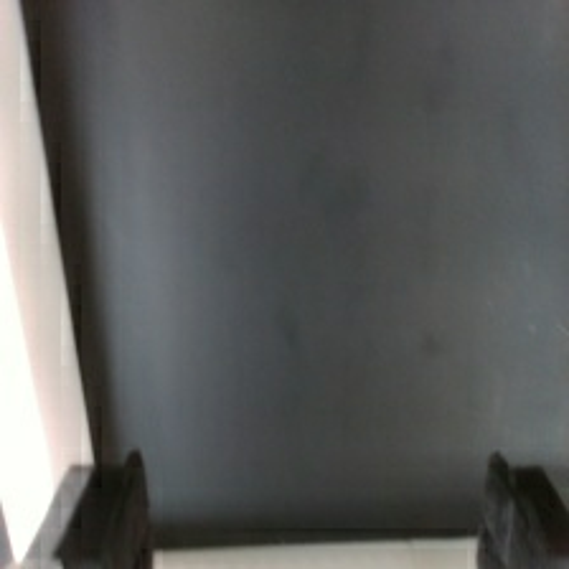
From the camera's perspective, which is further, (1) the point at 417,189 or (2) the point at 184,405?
(2) the point at 184,405

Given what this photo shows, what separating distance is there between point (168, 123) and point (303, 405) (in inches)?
3.54

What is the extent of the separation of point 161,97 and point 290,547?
13.5 centimetres

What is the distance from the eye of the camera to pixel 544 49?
0.148 meters

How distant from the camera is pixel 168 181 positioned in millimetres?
158

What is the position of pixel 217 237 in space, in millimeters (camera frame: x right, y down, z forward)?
(-29, -10, 164)

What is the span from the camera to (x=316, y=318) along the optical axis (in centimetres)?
17.4

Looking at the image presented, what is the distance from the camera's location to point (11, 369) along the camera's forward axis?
17.7 cm

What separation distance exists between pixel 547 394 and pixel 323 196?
118 mm

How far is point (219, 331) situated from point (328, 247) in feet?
0.170

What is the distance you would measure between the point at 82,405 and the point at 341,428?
11.8 centimetres

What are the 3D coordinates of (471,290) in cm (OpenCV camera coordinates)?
(7.8, 0.3, 17.1)

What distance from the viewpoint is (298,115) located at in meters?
0.153

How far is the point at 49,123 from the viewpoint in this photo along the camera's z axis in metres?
0.152

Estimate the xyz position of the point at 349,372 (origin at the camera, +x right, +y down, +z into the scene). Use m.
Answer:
(0.027, 0.023, 0.180)

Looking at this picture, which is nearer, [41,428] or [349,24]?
[349,24]

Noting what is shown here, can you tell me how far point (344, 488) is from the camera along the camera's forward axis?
7.71 inches

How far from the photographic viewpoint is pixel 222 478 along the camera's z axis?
19.4cm

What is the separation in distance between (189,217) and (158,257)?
1.7cm

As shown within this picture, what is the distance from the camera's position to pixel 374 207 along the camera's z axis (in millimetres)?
162

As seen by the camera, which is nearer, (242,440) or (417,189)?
(417,189)
